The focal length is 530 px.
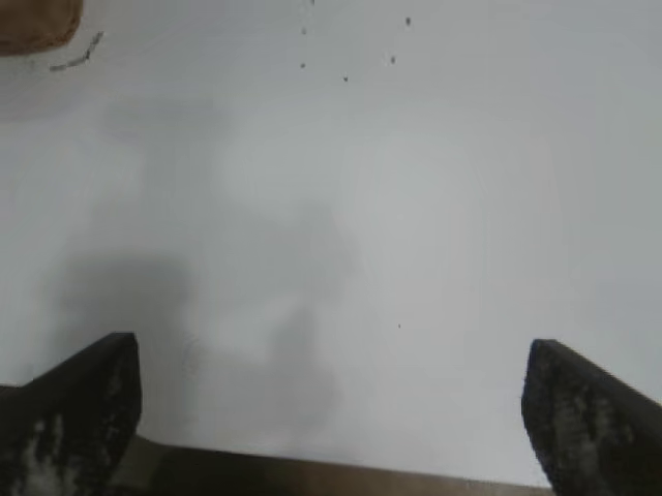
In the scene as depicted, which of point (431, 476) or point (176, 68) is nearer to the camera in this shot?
point (431, 476)

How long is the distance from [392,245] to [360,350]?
0.07m

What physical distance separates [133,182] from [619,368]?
32.8cm

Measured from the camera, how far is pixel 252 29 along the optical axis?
1.297 ft

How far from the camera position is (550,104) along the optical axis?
0.36m

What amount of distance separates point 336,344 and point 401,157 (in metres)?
0.13

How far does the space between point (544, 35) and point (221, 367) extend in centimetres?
31.3

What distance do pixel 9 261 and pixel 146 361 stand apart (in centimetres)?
12.0

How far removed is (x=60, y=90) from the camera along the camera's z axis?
0.39 meters

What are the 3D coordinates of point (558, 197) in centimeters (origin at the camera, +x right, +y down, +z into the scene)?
(14.3, -2.5, 34.1)

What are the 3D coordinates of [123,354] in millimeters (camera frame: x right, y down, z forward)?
(-43, 24, 110)

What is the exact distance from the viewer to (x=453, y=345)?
31.7 centimetres

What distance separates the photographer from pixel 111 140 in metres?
0.38

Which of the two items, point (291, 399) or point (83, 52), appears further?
point (83, 52)

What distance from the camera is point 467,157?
1.158ft

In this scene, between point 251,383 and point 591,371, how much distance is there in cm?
24.7

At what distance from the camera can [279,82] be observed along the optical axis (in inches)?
14.97

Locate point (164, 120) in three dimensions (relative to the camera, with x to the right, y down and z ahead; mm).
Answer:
(-120, -83, 379)

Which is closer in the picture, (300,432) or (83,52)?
(300,432)

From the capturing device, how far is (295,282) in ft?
1.10

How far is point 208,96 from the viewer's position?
382 mm
